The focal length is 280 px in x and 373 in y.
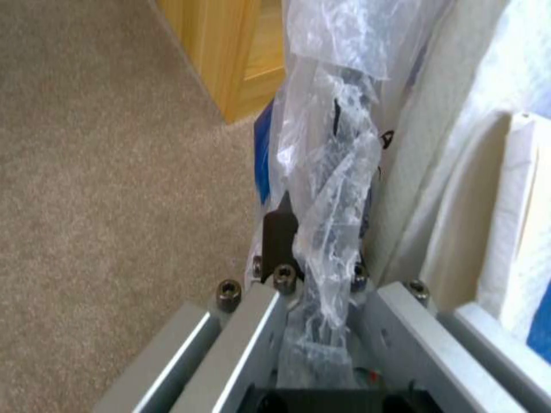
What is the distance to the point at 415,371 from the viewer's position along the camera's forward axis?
0.07 m

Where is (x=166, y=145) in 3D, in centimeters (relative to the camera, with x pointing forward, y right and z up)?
(54.2, -21.1, 9.2)

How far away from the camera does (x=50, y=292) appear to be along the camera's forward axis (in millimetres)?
385

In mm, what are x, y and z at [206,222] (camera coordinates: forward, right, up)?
(515, -124, -19)

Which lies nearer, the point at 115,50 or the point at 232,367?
the point at 232,367

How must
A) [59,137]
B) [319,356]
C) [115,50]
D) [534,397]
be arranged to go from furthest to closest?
1. [115,50]
2. [59,137]
3. [319,356]
4. [534,397]

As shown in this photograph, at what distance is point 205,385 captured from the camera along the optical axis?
0.202 feet

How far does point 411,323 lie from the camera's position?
7.5cm

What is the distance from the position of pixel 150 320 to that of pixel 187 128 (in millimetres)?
297

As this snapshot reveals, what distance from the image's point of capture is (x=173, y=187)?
1.688 ft

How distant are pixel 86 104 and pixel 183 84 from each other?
188mm

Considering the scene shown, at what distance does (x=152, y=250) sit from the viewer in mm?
456

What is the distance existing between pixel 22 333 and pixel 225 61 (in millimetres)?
451

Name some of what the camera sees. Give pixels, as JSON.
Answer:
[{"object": "crinkly plastic bag", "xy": [333, 171]}]

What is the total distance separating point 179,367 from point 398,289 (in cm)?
6.6

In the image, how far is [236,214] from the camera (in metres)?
0.55

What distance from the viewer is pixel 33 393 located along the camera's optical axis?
33.6 cm

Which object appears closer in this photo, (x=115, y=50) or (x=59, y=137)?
(x=59, y=137)
